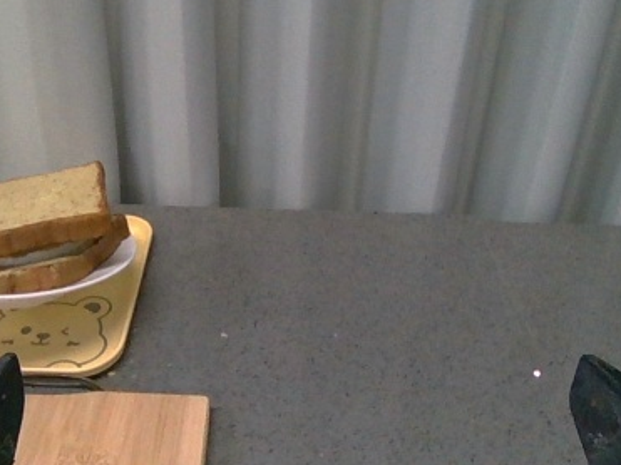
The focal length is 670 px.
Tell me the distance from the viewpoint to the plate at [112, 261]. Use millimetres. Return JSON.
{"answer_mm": 514}
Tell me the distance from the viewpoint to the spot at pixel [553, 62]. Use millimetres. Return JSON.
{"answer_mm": 675}
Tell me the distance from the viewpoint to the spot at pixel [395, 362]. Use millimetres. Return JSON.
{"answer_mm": 529}
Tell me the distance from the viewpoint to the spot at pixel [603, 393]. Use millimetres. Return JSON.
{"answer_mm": 98}
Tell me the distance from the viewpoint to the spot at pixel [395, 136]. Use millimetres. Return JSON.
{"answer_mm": 717}
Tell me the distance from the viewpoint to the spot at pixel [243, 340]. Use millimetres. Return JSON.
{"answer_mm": 536}
